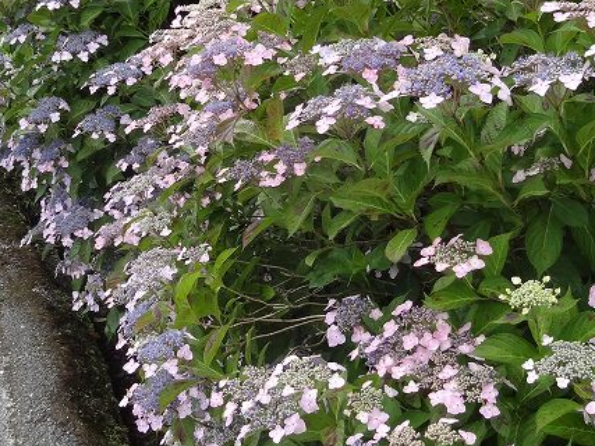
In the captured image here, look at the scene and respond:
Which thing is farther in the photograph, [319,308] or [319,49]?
[319,308]

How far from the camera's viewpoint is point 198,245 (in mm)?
2736

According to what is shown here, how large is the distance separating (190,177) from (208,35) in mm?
456

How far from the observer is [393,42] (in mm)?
2392

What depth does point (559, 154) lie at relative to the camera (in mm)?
2129

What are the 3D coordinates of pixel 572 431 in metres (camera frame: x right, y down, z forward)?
(0.53, 0.40, 1.73)

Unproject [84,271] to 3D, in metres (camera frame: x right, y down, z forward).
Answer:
(-1.00, 0.22, 4.15)

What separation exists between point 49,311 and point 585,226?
3.07 metres

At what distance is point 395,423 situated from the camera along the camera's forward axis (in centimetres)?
188

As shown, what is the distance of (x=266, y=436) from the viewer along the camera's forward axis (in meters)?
2.23

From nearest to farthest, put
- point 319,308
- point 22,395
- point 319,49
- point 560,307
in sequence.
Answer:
1. point 560,307
2. point 319,49
3. point 319,308
4. point 22,395

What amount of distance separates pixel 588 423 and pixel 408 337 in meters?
0.40

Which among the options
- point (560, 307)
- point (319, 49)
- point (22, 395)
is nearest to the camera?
point (560, 307)

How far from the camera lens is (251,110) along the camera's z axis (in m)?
2.58

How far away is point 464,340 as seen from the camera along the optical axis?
6.48 feet

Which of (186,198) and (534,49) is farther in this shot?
(186,198)

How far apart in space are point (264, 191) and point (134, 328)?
63 cm

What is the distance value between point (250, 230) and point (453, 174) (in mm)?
631

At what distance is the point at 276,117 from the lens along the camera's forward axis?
8.00 feet

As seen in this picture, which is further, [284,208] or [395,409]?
[284,208]

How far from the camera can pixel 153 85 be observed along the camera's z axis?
152 inches

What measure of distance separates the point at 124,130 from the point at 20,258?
1498mm

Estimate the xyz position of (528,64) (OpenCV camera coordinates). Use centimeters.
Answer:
(51, -35, 199)
